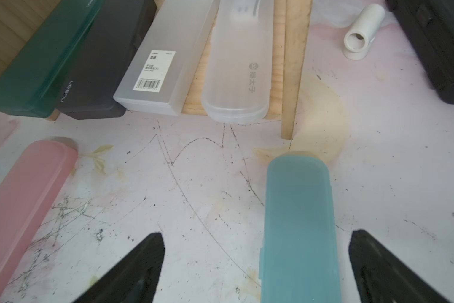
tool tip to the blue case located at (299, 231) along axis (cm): 8.1
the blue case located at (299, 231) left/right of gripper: right
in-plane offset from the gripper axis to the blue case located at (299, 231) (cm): right 4.7 and down 9.8
